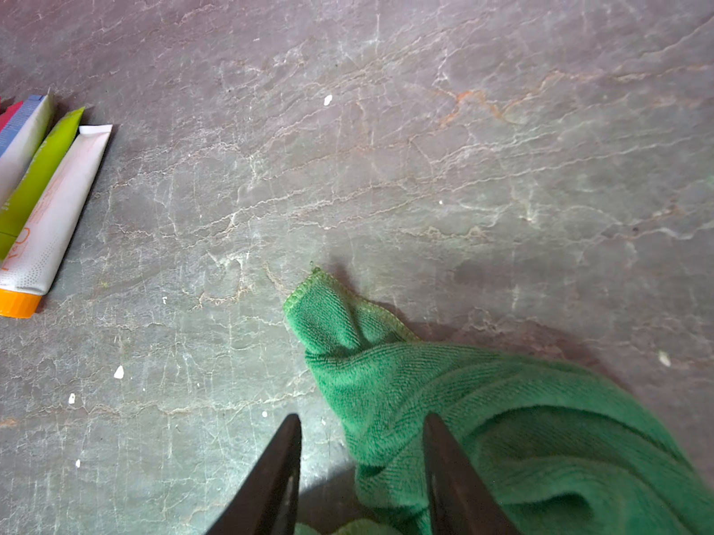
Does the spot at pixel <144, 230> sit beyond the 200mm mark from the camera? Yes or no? Yes.
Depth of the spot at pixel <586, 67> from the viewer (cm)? 16.8cm or so.
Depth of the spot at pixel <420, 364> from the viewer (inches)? Looks like 5.7in.
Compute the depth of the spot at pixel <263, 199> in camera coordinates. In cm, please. The spot at pixel <263, 199> sits about 21.8cm away.
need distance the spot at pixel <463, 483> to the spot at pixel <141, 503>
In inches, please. Estimated: 9.1in.
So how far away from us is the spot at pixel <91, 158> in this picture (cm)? Somewhere near 29.0cm.
